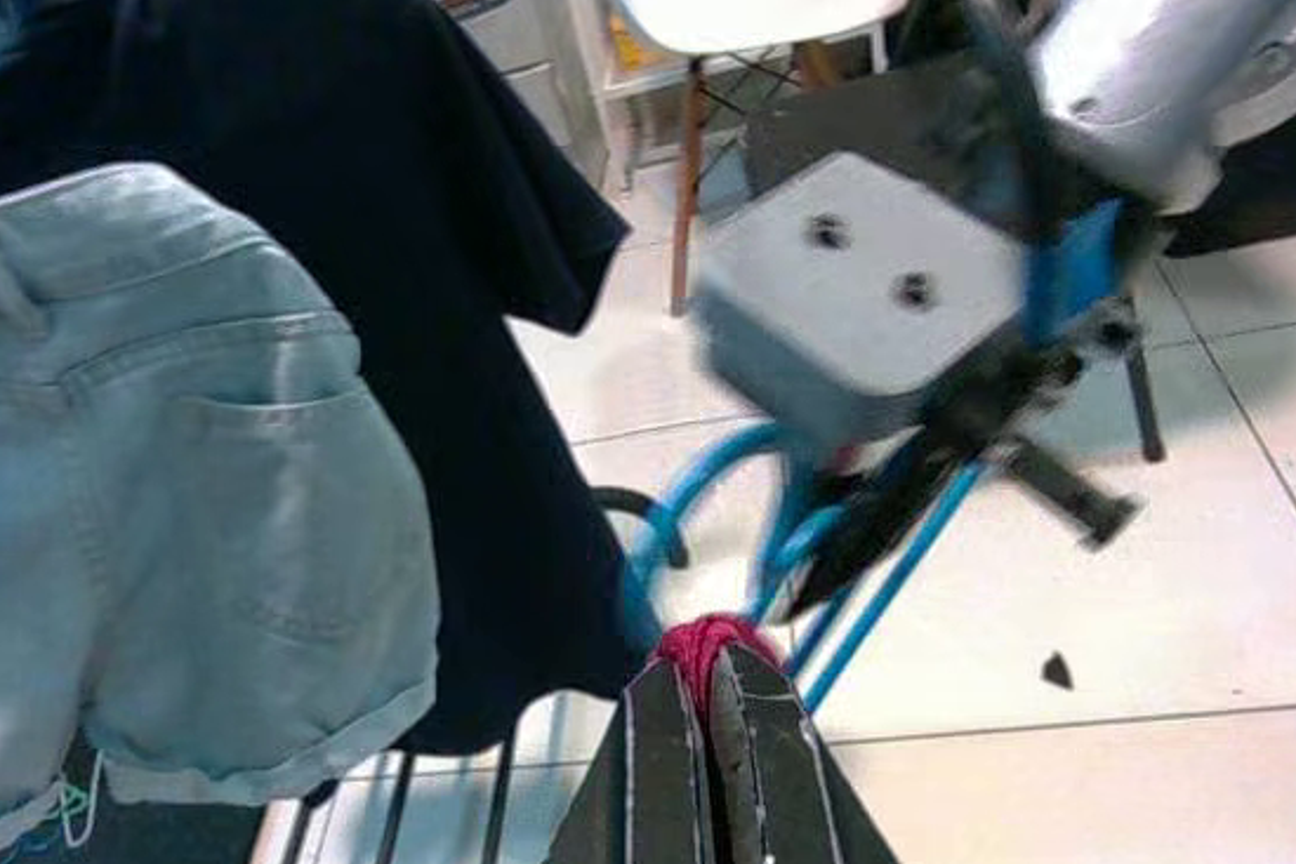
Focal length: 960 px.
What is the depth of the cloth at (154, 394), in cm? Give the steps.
Physical size ~ 29.6 cm
Opposite edges: (154, 165), (154, 799)
Size in the image = 799 - 165 = 634 px
Distance = focal length * physical size / size in the image = 960 * 29.6 / 634 = 44.8 cm
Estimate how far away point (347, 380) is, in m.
0.481
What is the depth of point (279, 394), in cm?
46.0
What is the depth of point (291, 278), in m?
0.447
